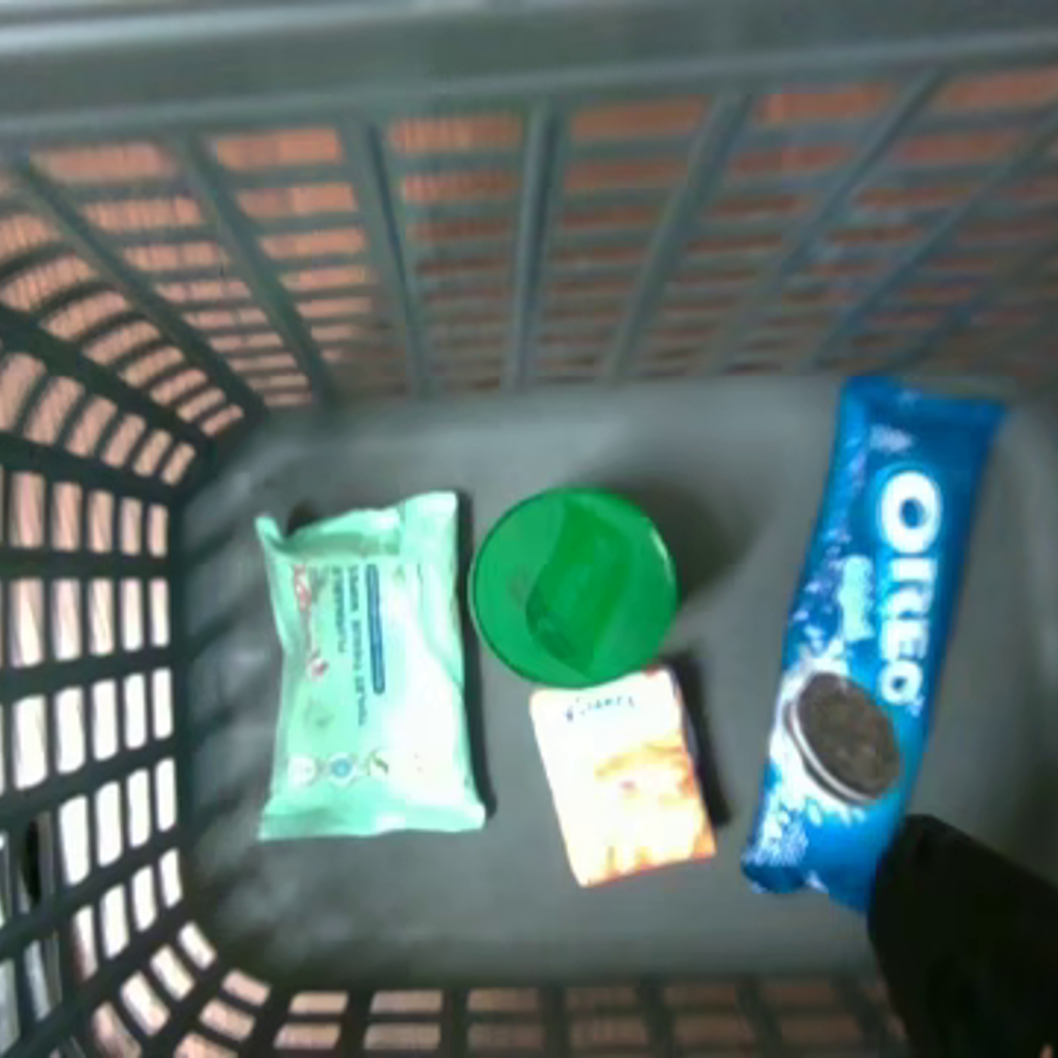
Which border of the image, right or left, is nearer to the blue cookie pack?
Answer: Right
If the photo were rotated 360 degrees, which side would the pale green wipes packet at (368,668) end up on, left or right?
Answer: Left
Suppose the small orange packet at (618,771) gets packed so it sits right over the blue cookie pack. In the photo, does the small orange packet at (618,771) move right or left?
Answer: Right
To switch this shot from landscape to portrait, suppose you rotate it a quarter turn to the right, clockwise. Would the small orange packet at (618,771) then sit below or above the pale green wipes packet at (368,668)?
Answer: Below
